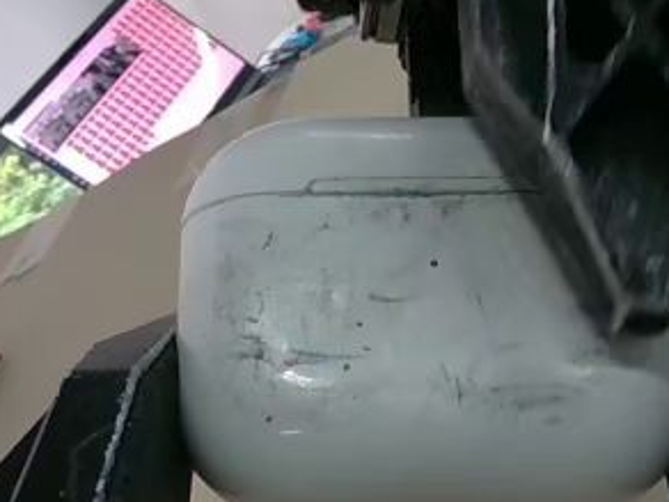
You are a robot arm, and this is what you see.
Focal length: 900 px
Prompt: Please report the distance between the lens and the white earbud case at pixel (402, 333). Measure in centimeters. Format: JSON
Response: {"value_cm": 8.2}

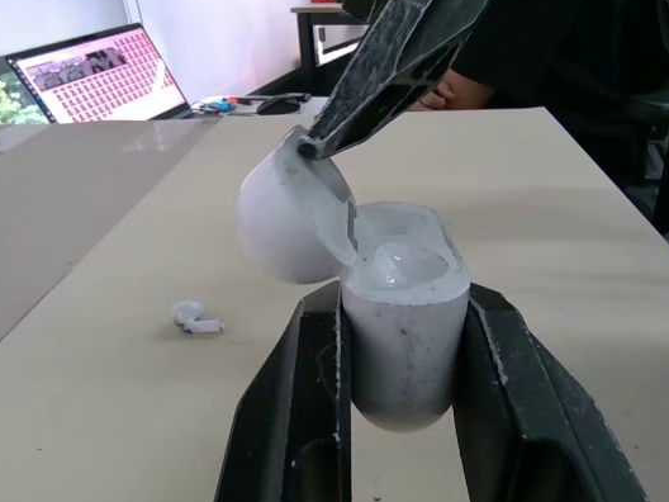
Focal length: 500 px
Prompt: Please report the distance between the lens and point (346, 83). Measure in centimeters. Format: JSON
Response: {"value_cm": 8.1}

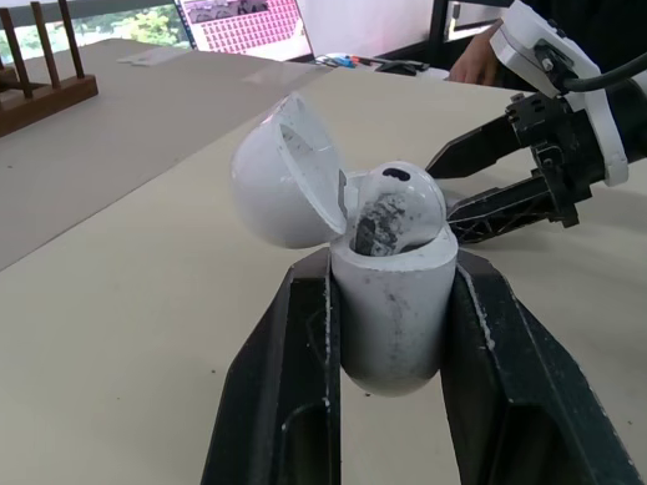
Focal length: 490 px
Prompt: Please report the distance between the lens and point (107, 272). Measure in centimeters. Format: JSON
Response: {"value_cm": 25.7}

